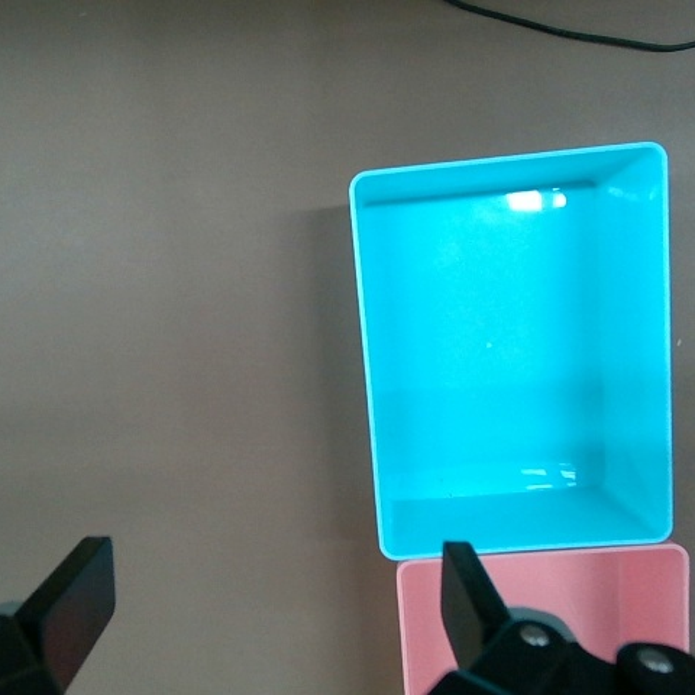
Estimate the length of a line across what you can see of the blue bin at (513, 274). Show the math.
Real span ≈ 25.7 cm
Opposite edges: (365, 361), (669, 341)
Apparent span = √((669 - 365)² + (361 - 341)²) = 305 px
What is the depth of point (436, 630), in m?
0.581
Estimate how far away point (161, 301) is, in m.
0.558
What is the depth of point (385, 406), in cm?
55.9
